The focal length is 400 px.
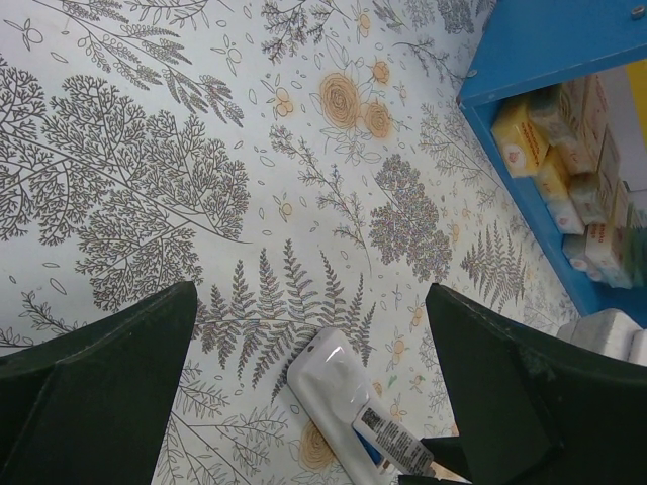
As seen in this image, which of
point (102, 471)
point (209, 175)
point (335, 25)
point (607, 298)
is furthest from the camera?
point (607, 298)

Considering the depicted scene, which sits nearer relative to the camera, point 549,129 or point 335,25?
point 335,25

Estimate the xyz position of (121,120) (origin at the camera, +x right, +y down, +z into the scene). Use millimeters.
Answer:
(-92, -60, 188)

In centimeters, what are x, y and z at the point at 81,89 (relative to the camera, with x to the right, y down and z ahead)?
(-10.6, -7.1, 17.7)

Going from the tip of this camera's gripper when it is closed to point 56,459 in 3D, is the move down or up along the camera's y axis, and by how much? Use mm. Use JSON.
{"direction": "down", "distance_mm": 21}

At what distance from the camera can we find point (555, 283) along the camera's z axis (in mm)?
560

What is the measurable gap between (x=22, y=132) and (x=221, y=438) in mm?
180

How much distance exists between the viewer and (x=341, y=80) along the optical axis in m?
0.282

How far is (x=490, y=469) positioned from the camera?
9.8cm

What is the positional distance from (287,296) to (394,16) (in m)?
0.245

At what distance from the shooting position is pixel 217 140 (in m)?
0.220

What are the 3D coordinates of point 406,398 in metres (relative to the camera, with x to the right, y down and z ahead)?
(0.077, 0.129, 0.334)

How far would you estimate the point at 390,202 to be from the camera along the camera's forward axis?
1.044 feet

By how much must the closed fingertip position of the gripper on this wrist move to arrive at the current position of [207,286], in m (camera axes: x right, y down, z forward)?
(-0.058, 0.004, 0.067)

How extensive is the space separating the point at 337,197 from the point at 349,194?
13 millimetres

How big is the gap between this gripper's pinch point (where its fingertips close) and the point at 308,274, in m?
0.114

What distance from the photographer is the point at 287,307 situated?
9.92 inches

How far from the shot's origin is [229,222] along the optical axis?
22.5cm

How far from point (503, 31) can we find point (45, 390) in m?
0.472

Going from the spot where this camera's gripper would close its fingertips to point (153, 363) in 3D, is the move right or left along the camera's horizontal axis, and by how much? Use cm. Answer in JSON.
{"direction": "left", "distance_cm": 4.5}

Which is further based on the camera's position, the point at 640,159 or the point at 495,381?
the point at 640,159

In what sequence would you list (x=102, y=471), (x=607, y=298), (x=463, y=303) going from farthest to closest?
(x=607, y=298), (x=463, y=303), (x=102, y=471)

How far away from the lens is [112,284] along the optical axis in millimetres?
185

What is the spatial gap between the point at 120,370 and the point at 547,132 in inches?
17.76

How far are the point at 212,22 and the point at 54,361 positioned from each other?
8.02 inches

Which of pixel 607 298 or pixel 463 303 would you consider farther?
pixel 607 298

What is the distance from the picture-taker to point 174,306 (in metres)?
0.129
